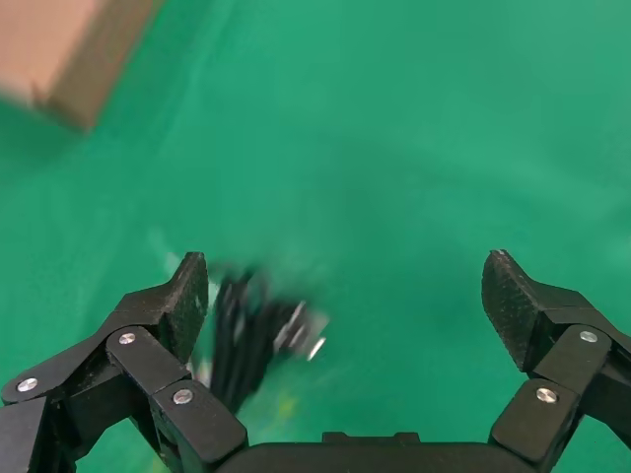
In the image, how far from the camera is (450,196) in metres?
0.283

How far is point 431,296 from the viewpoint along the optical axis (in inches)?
10.80

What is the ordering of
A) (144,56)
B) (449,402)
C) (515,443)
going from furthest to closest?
(144,56) > (449,402) > (515,443)

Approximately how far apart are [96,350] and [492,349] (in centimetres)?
23.4

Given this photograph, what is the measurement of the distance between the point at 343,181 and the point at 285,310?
0.095 meters

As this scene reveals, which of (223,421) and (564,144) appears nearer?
(223,421)

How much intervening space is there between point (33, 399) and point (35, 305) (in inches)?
10.12

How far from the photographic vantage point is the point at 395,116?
29.6 cm

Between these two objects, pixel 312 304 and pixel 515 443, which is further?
pixel 312 304

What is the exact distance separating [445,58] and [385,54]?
41 millimetres

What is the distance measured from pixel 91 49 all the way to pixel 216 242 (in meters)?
0.161

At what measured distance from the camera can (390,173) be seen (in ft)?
0.952

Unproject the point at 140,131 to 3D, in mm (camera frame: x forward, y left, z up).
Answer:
(316, 129, 77)

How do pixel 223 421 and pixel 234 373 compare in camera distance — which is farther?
pixel 234 373

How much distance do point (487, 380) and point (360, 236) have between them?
0.120m

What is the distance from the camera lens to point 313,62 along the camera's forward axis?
310 mm

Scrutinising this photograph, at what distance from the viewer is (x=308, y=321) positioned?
28.0cm

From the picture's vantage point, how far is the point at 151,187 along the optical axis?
30.8 cm

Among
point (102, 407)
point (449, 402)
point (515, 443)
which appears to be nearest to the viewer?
point (515, 443)

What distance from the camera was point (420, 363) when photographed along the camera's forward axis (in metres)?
0.268

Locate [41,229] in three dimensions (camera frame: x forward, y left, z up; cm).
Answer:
(31.2, 19.9, 0.5)

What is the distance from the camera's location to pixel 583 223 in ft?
0.890

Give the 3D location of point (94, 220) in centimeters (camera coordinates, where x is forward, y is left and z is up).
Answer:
(30.9, 15.9, 1.2)
